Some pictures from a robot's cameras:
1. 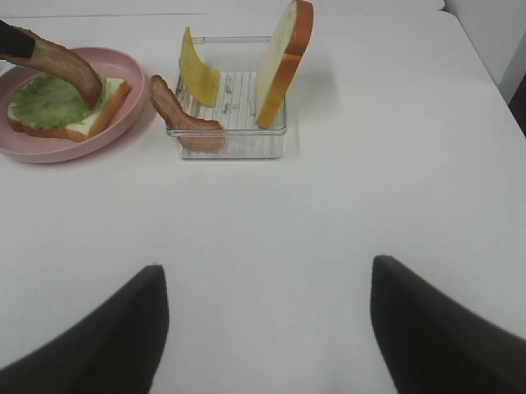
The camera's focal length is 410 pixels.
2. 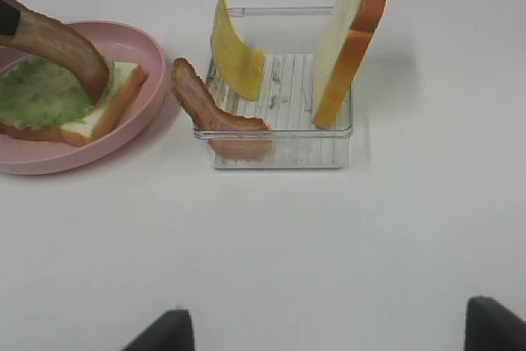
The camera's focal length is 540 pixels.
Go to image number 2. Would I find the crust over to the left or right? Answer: left
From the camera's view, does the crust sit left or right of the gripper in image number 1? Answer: left
